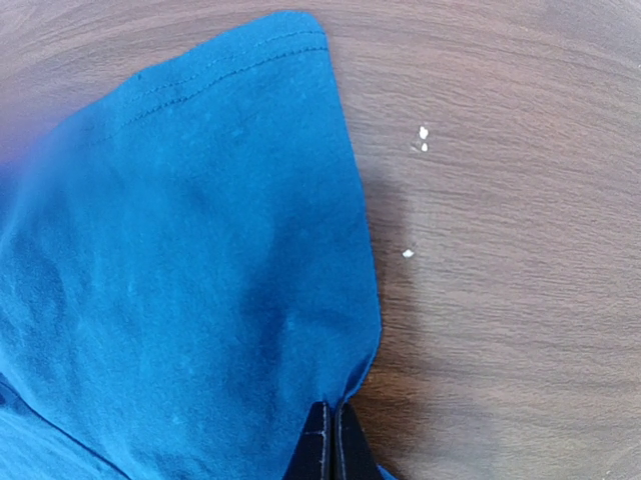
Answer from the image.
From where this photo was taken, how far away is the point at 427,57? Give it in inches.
3.9 in

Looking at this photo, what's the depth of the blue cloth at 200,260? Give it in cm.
9.2 cm

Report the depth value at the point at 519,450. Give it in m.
0.091 m

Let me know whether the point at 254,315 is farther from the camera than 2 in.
yes

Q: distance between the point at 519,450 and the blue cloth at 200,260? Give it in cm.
12.5 cm

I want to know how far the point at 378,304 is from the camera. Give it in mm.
95 mm

